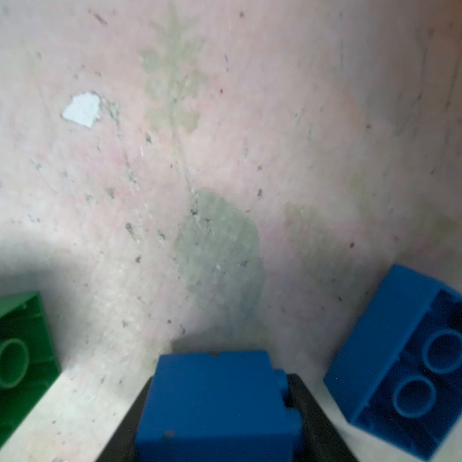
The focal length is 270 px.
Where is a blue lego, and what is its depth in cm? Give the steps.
Position in the image: (424, 348)
Endpoints: (373, 433), (459, 294)
Size in the image = sqrt((459 - 373)**2 + (433 - 294)**2) = 163 px
Real size ~ 4.8 cm
Depth = focal length * real size / size in the image = 270 * 4.8 / 163 = 8.0 cm
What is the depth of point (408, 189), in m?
0.093
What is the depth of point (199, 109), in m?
0.086
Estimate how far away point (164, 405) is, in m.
0.075
